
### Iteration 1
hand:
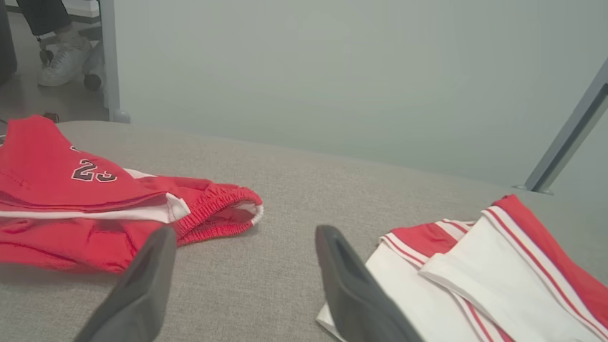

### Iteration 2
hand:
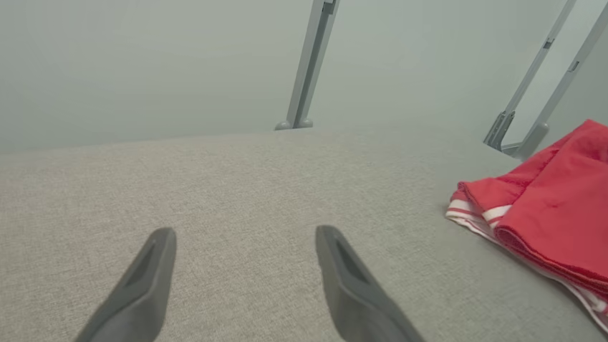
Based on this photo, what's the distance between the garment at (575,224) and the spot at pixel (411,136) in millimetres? roughly 258mm
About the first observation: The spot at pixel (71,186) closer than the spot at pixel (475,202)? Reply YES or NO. YES
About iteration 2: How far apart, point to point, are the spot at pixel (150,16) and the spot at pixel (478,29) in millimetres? roughly 915mm
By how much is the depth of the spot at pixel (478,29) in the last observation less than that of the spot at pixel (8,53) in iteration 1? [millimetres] 262mm
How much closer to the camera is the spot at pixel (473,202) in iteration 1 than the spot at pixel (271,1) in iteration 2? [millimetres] 219mm
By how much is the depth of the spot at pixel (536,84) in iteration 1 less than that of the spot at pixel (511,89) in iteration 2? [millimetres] 593mm
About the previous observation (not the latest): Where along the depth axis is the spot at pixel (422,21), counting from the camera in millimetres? roughly 731mm
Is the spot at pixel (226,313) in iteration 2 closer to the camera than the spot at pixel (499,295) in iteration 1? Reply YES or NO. YES
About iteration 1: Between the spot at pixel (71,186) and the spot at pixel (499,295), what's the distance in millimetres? roughly 352mm
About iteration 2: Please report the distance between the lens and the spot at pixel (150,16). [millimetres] roughly 574mm
